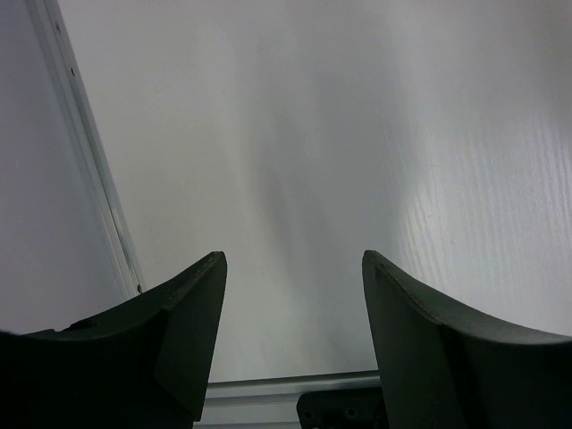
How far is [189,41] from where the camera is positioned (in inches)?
11.38

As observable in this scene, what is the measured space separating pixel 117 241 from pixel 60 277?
0.062 metres

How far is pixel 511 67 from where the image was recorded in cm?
23.5

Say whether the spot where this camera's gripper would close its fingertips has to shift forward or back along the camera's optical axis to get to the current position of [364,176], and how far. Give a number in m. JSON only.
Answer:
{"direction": "forward", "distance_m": 0.124}

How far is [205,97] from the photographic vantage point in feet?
0.966

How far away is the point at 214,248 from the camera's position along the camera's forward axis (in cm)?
31.8

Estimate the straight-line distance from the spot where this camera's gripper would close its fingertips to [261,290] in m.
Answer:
0.174

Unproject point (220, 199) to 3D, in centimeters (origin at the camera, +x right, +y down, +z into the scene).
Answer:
(-6.2, -1.4, 30.8)

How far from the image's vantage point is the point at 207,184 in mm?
308

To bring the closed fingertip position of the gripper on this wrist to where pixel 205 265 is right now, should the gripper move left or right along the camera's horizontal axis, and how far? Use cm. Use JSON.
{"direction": "left", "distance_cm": 3.1}

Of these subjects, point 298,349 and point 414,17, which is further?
point 298,349

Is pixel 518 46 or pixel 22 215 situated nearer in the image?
pixel 518 46

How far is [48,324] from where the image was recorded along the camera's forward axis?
1.067ft

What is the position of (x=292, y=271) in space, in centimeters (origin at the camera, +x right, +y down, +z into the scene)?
(0.2, 4.9, 30.3)

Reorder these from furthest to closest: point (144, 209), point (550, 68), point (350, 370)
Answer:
point (144, 209)
point (350, 370)
point (550, 68)

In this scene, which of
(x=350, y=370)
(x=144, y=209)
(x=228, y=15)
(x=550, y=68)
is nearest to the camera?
(x=550, y=68)

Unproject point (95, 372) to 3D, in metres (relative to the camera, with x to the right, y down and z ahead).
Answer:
(-0.031, 0.025, 0.054)

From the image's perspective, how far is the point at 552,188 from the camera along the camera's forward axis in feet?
0.792

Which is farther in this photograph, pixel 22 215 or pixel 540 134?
pixel 22 215

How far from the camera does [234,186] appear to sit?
30.2cm

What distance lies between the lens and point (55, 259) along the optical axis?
343 millimetres

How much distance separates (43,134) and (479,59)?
0.401 meters

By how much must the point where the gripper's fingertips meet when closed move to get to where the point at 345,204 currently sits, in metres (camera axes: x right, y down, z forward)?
(0.043, -0.028, 0.131)

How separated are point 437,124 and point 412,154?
2.7 cm

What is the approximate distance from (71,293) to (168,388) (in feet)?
1.094

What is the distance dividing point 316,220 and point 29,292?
269mm

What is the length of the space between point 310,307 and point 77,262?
0.250 meters
